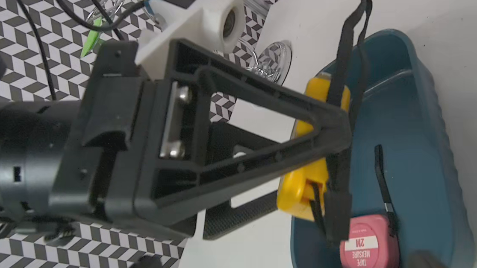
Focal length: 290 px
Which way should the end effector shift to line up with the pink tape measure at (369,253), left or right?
right
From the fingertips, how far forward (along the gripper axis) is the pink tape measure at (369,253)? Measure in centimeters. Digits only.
11.4
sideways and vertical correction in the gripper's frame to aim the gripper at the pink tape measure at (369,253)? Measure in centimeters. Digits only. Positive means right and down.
(10.0, 15.1)
